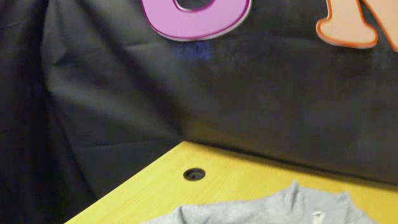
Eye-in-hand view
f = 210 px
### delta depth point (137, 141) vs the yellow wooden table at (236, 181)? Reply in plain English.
Depth difference is 19.1 centimeters.

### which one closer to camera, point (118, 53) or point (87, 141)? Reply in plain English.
Should be point (118, 53).

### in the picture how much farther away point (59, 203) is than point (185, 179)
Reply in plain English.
About 12.6 centimeters.

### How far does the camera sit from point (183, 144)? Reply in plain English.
Depth: 62.7 centimeters.

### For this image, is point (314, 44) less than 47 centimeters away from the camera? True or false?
True

